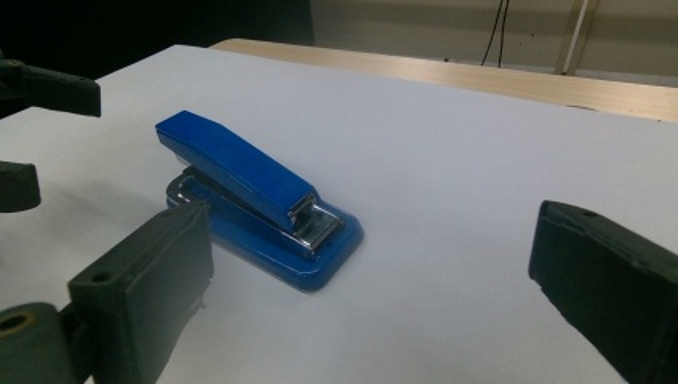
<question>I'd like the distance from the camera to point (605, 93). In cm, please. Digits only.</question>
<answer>31.0</answer>
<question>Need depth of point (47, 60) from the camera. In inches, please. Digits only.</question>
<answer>27.1</answer>
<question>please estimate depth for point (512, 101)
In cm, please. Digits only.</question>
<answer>27.9</answer>
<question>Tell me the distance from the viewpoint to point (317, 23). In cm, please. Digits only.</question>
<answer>157.8</answer>
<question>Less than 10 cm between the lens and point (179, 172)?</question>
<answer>no</answer>
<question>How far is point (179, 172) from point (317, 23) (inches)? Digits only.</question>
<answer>59.5</answer>
